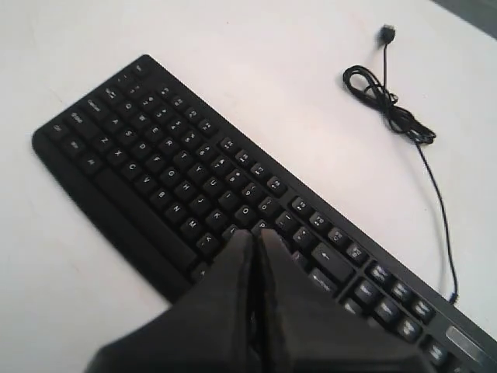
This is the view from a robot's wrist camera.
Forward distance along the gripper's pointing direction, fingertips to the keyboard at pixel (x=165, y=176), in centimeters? About 20.8 cm along the axis.
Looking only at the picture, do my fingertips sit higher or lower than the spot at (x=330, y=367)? In the picture, the fingertips appear higher than the spot at (x=330, y=367).
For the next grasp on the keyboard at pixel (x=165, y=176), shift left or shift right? Pretty sure it's left.
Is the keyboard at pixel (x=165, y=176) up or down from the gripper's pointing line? Move the gripper down.
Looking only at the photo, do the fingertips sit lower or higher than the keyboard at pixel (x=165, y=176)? In the photo, the fingertips appear lower than the keyboard at pixel (x=165, y=176).
